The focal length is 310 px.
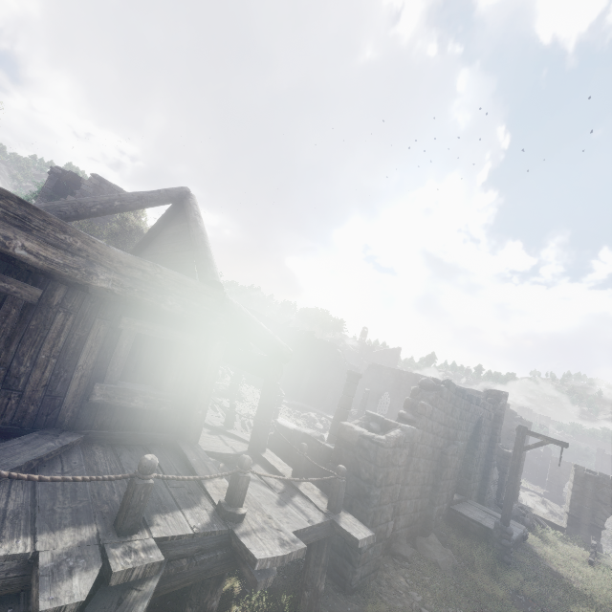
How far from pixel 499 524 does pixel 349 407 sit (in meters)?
6.64

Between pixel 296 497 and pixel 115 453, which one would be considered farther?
pixel 296 497

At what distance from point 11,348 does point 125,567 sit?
3312mm

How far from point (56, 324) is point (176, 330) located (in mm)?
1706

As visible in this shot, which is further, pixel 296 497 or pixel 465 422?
pixel 465 422

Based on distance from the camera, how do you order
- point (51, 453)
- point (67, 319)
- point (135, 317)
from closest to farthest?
point (51, 453)
point (67, 319)
point (135, 317)

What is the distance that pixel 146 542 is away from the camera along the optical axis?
3225mm

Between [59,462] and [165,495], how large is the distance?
1.40m

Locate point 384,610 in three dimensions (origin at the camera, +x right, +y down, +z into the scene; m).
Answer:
(1.61, 6.21, 6.24)

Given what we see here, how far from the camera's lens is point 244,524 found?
4.20m

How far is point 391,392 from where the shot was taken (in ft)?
124

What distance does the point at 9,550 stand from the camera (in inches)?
100

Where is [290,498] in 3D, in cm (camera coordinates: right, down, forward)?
(-30, 363, 577)

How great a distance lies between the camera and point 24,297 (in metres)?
4.19

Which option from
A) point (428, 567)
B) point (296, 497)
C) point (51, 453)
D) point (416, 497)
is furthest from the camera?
point (416, 497)

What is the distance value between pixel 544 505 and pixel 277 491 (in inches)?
2239

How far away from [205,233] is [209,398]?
411 cm

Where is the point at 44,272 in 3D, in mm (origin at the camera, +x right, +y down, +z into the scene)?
(-3713, -482, 4344)

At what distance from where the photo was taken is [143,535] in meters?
3.30

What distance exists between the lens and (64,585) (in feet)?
8.07

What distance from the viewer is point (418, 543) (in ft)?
31.8

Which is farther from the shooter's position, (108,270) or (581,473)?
(581,473)

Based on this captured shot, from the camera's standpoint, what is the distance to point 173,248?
888 centimetres
